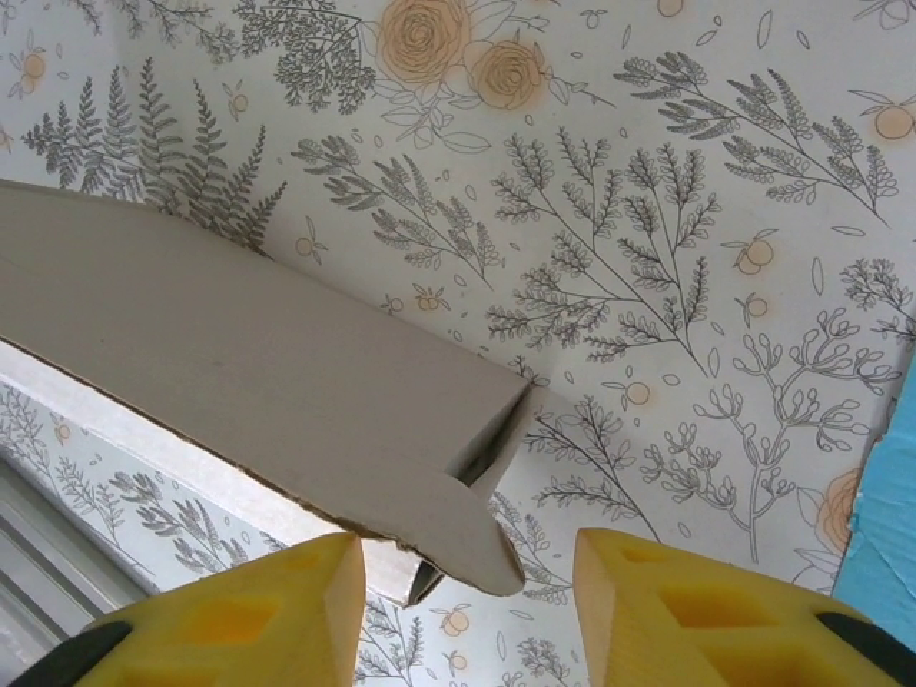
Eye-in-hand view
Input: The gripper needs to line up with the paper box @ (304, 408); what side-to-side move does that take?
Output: About 0.041m left, I think.
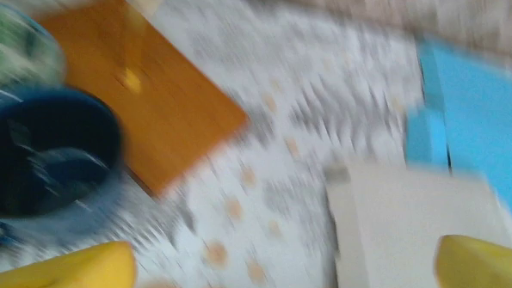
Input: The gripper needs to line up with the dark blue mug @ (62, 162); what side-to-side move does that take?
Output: About 0.171m left, I think.
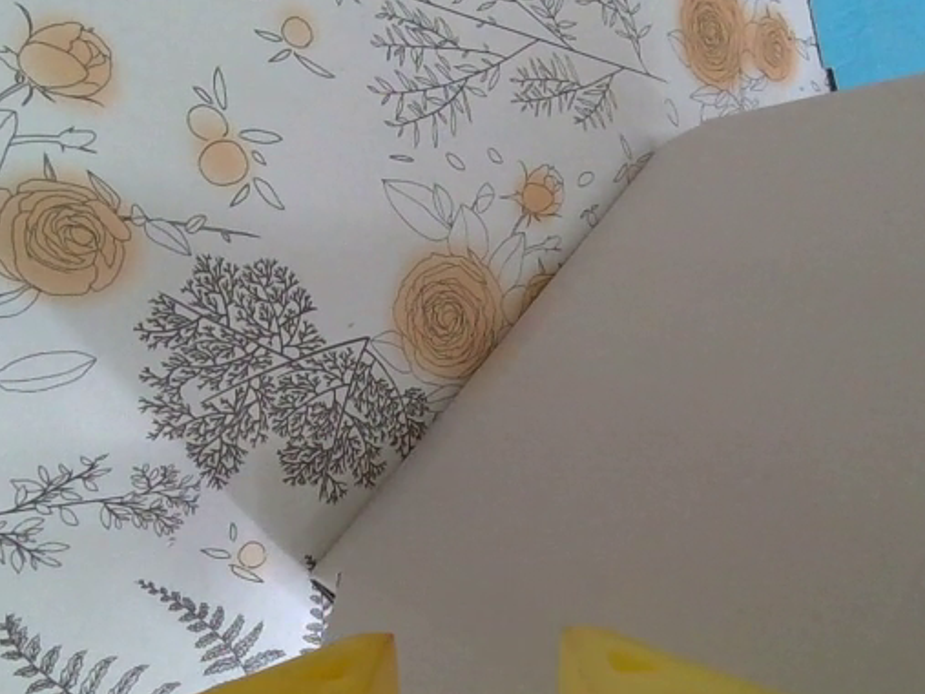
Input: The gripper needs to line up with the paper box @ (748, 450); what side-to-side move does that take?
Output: About 0.052m right, I think.
